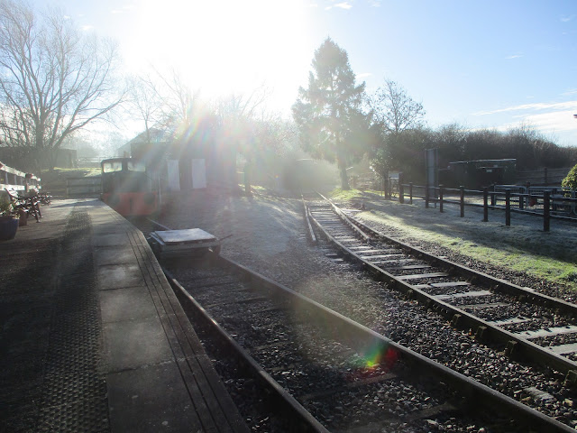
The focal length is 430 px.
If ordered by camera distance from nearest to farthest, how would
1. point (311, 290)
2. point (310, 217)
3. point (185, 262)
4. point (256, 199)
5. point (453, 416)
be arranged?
point (453, 416), point (311, 290), point (185, 262), point (310, 217), point (256, 199)

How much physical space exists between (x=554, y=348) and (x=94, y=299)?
5.21 meters

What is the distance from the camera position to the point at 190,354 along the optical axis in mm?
3600

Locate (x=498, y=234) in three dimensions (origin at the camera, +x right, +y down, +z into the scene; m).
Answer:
(5.64, 0.50, 11.46)

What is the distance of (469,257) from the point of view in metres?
9.27

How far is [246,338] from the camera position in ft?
16.6

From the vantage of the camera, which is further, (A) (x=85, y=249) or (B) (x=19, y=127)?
(B) (x=19, y=127)

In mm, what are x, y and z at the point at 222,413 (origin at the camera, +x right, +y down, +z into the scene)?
(-436, 1296, 2805)

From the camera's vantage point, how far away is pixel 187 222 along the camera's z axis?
16859 millimetres

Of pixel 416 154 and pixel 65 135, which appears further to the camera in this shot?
pixel 65 135

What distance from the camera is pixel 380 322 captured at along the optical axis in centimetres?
556

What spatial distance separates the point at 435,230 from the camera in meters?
13.2

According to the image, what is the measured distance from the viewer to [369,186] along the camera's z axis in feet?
114

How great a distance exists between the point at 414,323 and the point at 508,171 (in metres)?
27.7

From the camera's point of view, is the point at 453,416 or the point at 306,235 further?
the point at 306,235

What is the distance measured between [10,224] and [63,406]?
8.03 meters

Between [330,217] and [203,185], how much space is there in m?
15.9

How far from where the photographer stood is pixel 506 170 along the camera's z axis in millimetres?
29141

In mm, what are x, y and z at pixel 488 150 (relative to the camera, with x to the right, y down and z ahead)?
(16152, -5360, 34469)

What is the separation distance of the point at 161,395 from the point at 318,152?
124 ft

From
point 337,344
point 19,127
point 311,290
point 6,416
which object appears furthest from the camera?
point 19,127

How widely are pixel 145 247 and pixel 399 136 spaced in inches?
1055

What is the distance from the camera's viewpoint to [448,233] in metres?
12.5
